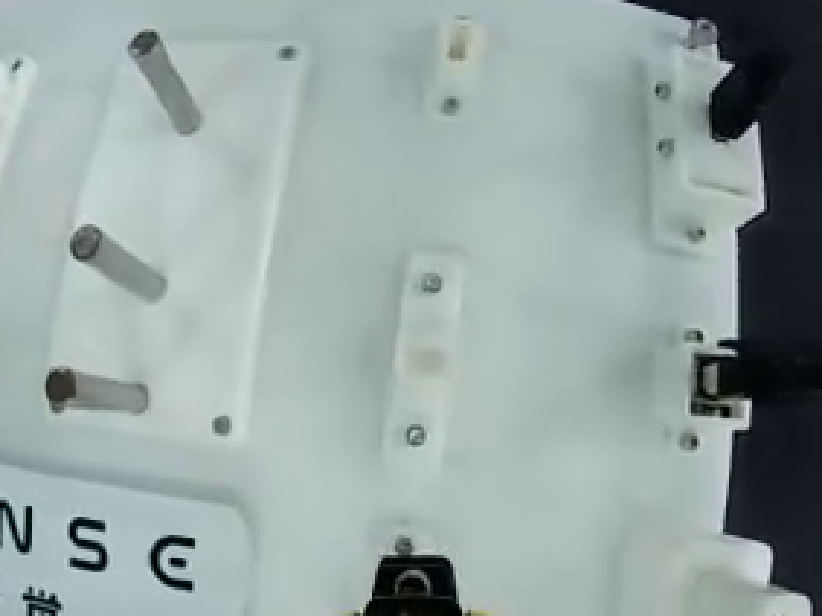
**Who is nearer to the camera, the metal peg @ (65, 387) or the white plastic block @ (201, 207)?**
the metal peg

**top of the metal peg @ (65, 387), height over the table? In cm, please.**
5.6 cm

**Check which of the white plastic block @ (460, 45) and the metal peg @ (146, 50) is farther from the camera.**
the white plastic block

